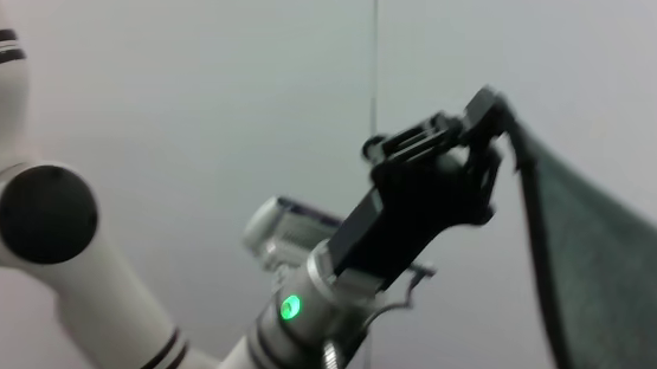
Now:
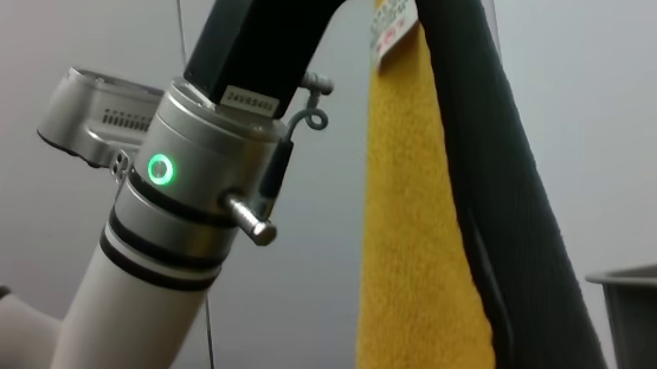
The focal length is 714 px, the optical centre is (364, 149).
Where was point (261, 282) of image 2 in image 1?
[416, 327]
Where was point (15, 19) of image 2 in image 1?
[236, 69]
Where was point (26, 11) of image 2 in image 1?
[245, 62]
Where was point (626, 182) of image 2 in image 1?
out of view
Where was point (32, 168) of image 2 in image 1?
[235, 198]
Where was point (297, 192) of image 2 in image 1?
[459, 247]
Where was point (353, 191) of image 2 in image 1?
[514, 252]
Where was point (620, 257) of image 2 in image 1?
out of view
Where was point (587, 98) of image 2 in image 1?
out of view
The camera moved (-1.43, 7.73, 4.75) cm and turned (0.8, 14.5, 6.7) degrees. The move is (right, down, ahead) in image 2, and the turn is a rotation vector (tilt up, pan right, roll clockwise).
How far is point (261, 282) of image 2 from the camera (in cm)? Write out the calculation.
Same point in image 1: (416, 327)
Lens distortion: small
Corrected for the turn = (416, 327) rotated by (-0.8, -14.5, -6.7) degrees = (256, 343)
Shift in y = 343 - 282 = 61 px
Pixels from centre = 343 - 149 = 194 px
Depth = (focal length * move down - pixels from centre * move ahead) / shift = (714 * 7.73 - 194 * 4.75) / 61 = (5519.22 - 921.5) / 61 = 4597.72 / 61 = 75.4 cm
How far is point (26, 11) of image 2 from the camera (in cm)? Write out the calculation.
Same point in image 1: (245, 62)
Lens distortion: small
Corrected for the turn = (245, 62) rotated by (-0.8, -14.5, -6.7) degrees = (38, 92)
Shift in y = 92 - 11 = 81 px
Pixels from centre = 92 - 149 = -57 px
Depth = (focal length * move down - pixels from centre * move ahead) / shift = (714 * 7.73 - (-57) * 4.75) / 81 = (5519.22 - (-270.75)) / 81 = 5789.97 / 81 = 71.5 cm
